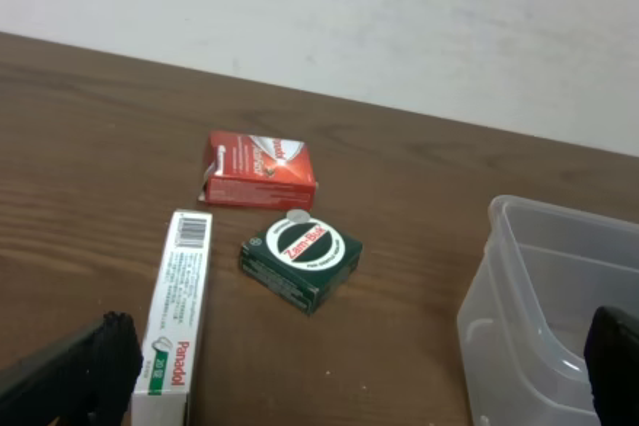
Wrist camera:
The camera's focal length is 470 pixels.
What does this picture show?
Three small boxes, one red, one dark green and one white, sit on a brown wooden surface beside a clear plastic container, with dark gripper fingers at the edges.
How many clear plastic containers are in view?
There is one clear plastic container.
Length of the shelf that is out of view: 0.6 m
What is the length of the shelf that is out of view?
The shelf is 0.6 m long.
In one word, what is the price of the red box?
Unknown
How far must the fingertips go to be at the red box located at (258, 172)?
About 0.297m
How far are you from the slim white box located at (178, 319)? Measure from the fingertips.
About 0.159m
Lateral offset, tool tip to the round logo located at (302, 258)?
Left: 0.033m
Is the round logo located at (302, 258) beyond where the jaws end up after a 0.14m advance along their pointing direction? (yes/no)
Yes
